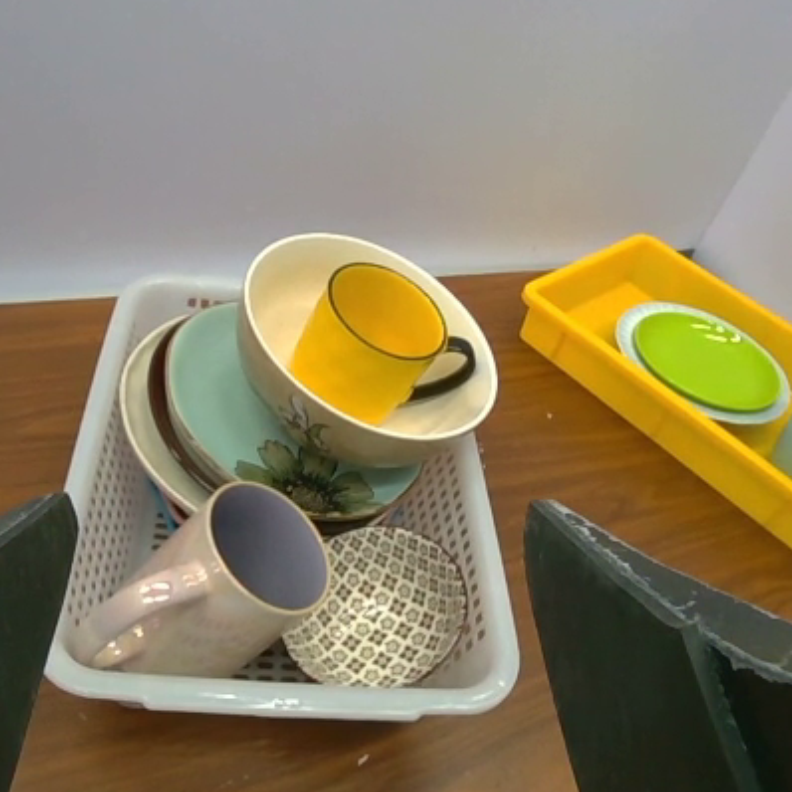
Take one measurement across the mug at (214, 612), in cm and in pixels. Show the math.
Real size ≈ 7.8 cm
Edges: (156, 551), (255, 655)
Size in pixels = √((255 − 156)² + (655 − 551)²) = 144 px
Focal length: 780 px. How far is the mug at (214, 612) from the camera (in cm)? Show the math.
Depth = focal length × real size / size in pixels = 780 × 7.8 / 144 = 42.2 cm
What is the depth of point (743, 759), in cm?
7.0
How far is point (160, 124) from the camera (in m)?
0.685
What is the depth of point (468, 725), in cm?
50.9
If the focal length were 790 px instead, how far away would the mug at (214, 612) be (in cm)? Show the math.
Depth = focal length × real size / size in pixels = 790 × 7.8 / 144 = 42.8 cm
